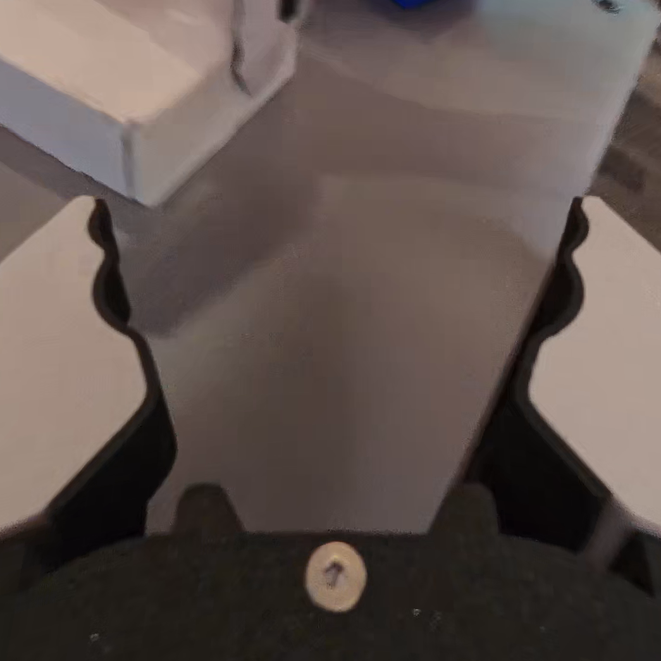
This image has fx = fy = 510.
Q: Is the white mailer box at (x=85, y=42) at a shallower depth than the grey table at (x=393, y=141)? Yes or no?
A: yes
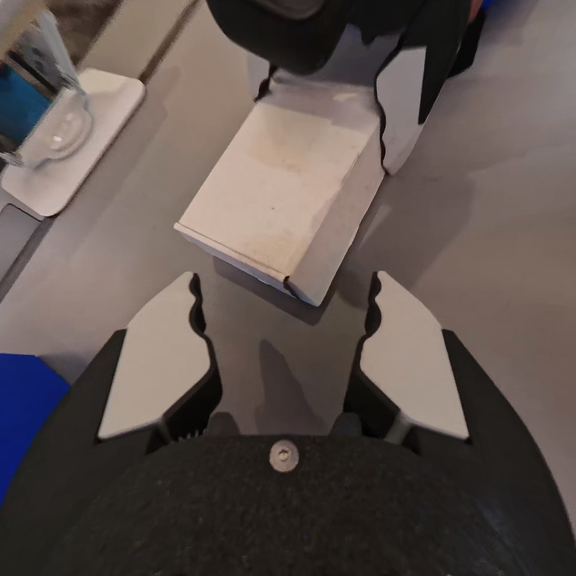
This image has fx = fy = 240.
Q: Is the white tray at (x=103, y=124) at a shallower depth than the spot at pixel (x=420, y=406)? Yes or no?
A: no
